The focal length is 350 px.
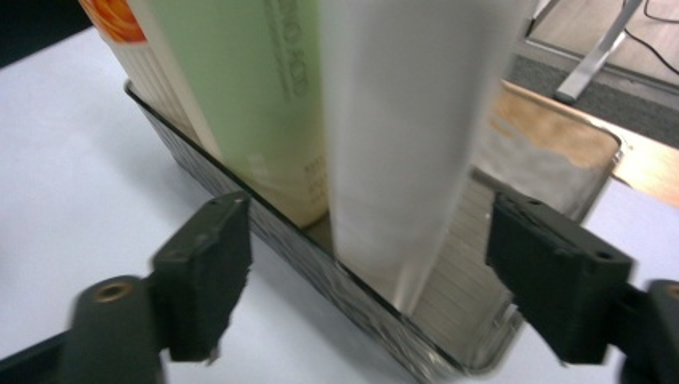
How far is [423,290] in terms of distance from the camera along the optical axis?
0.214 metres

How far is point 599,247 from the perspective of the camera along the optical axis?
0.221 feet

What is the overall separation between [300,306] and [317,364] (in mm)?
35

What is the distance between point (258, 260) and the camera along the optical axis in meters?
0.233

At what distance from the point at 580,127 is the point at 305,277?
0.182 metres

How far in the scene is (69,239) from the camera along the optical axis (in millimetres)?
251

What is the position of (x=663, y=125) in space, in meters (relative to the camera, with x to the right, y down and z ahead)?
(1.032, -0.210, 1.099)

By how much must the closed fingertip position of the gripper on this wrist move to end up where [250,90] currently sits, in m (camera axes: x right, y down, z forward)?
(-0.045, -0.048, 0.030)

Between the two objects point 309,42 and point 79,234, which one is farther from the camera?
point 79,234

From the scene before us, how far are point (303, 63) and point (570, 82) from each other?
4.511 ft

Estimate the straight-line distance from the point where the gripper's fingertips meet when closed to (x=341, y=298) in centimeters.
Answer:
8.7

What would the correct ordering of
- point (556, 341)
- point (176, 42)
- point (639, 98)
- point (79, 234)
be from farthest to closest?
point (639, 98) > point (79, 234) > point (176, 42) > point (556, 341)

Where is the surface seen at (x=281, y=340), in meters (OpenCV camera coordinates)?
(-0.034, 0.087, 0.203)

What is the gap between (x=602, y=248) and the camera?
67 millimetres

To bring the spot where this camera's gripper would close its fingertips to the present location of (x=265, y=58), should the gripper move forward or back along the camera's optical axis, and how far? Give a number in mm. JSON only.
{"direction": "forward", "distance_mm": 21}

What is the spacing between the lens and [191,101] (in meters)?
0.155

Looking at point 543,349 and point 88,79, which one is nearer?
point 543,349

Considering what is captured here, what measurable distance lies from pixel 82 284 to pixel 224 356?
0.376 feet

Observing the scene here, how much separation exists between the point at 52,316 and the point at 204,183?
12.4 cm

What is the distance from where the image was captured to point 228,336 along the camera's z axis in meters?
0.206

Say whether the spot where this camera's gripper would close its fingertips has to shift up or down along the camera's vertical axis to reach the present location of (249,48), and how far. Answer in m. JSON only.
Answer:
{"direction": "up", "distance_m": 0.060}

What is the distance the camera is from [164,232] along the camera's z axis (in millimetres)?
249

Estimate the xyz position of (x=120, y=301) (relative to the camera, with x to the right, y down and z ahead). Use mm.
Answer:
(-38, 19, 60)

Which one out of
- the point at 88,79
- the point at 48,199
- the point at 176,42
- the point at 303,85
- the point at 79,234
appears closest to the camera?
the point at 176,42

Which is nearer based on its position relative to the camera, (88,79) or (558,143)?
(558,143)

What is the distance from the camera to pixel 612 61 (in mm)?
1283

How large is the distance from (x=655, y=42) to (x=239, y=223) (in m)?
1.858
